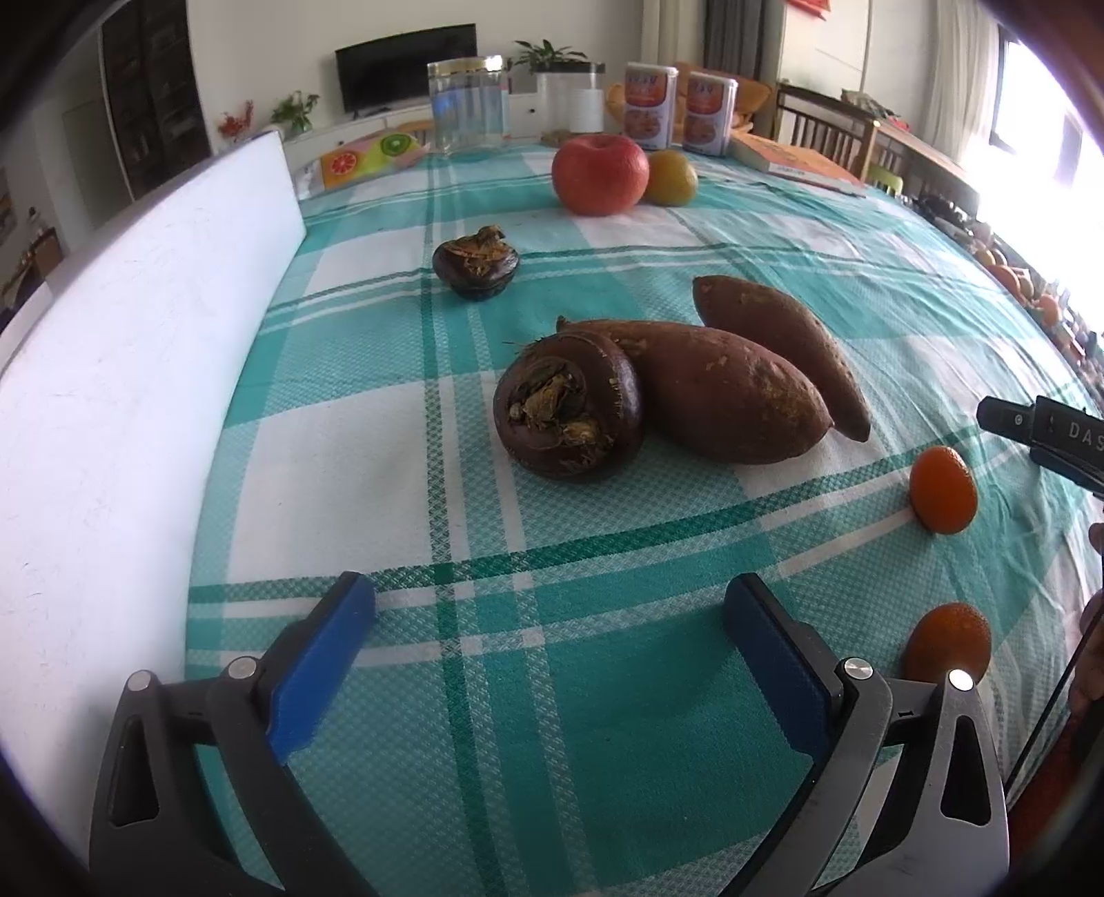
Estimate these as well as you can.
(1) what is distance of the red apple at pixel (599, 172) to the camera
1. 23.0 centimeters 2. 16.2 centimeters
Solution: 1
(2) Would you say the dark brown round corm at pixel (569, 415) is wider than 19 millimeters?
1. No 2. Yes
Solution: 2
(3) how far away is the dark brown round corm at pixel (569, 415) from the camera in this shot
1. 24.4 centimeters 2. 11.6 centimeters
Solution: 2
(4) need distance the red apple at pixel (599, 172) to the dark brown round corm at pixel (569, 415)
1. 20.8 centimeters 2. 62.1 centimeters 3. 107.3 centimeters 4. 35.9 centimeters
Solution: 1
